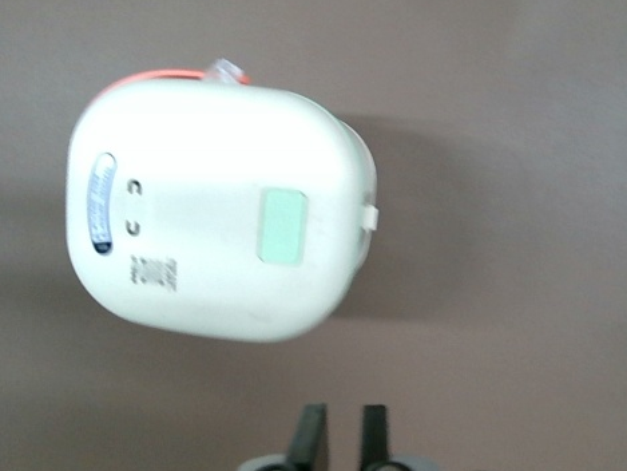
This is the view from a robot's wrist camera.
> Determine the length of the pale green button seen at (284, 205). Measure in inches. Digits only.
1.8
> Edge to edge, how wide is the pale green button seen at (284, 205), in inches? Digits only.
1.0
